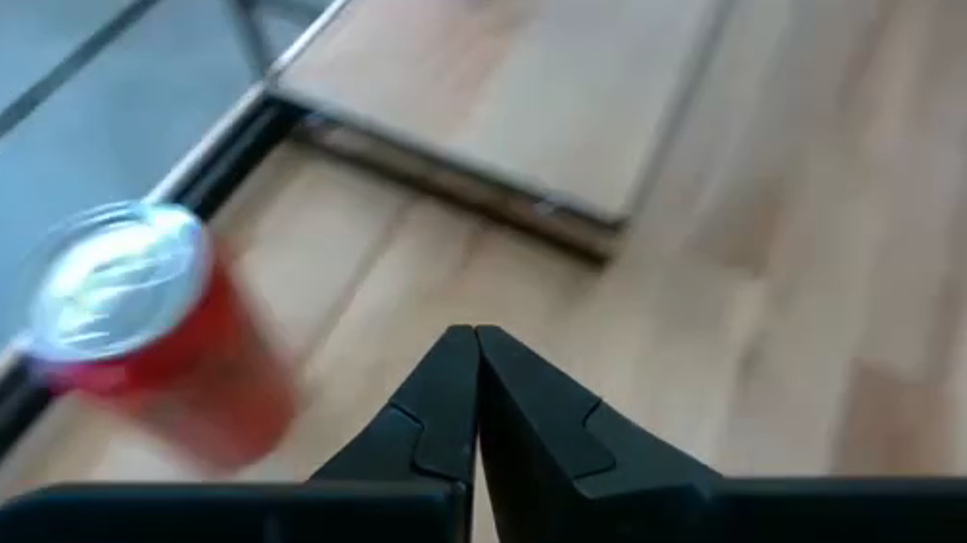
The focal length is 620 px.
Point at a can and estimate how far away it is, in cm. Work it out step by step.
Position in the image: (144, 338)
Edges: (129, 414), (214, 242)
Span in the image = √((214 − 129)² + (414 − 242)²) = 192 px
Physical span ≈ 5.8 cm
Distance from the camera = focal length × physical span ÷ span in the image = 620 × 5.8 ÷ 192 = 18.7 cm
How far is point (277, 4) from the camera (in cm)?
177.8
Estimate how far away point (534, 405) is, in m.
0.074
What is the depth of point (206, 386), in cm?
19.8
